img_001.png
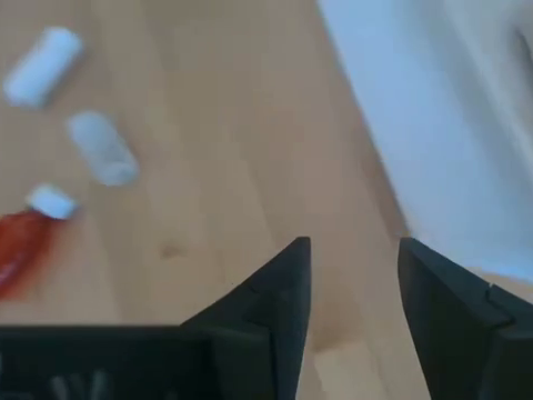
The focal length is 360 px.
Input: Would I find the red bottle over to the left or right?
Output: Left
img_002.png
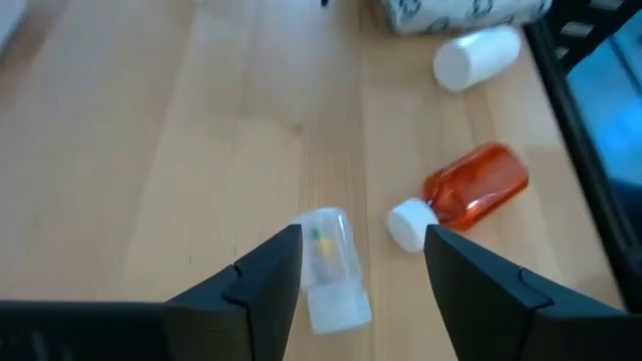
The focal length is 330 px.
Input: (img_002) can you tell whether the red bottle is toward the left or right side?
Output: Right
